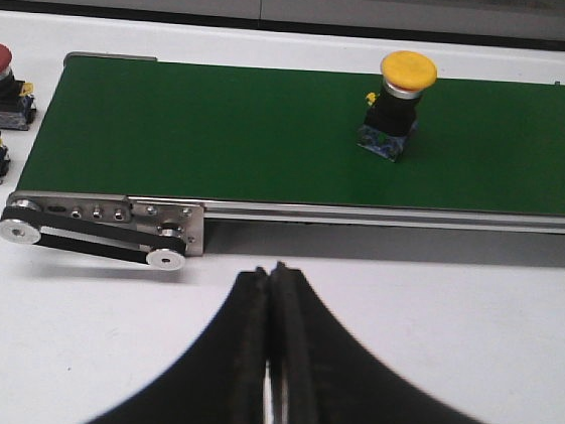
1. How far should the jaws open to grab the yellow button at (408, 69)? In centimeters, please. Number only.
3.7
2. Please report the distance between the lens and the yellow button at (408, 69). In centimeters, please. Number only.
33.6
